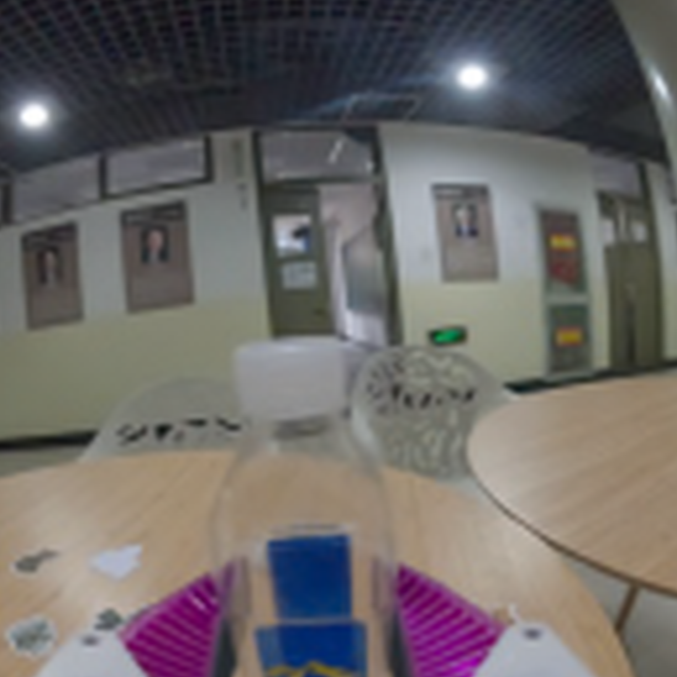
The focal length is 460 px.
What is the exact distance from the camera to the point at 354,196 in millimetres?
4060

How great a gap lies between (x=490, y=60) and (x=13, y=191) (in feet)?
14.073

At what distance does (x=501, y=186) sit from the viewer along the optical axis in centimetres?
421.0

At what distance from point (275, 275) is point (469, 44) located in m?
2.517

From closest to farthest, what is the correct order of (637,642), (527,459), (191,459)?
(527,459), (191,459), (637,642)

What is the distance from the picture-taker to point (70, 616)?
0.272 m

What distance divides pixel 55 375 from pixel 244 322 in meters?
1.899

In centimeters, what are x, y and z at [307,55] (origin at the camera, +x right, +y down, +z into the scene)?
(-16.5, -180.4, 248.9)

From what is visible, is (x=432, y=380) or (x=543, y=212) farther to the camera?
(x=543, y=212)

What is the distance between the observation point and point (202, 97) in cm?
287.4

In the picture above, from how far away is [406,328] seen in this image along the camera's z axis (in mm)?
4172

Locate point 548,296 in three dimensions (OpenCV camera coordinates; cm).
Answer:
(217.6, -48.1, 441.4)

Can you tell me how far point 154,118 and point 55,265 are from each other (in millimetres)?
1679

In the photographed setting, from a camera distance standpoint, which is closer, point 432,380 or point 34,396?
point 432,380

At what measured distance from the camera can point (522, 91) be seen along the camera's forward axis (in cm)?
308.0

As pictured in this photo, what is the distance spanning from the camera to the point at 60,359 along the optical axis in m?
3.728

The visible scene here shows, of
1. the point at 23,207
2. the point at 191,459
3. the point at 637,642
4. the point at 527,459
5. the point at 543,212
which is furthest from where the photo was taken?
the point at 543,212

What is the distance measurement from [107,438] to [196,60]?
2.298 meters

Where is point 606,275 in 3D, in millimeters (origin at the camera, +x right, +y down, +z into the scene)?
(3040, -794, 4552)

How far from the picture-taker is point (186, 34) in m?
1.982

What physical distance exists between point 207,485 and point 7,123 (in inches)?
128.57

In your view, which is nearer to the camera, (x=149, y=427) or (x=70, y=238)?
(x=149, y=427)

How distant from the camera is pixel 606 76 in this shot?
253.5 cm
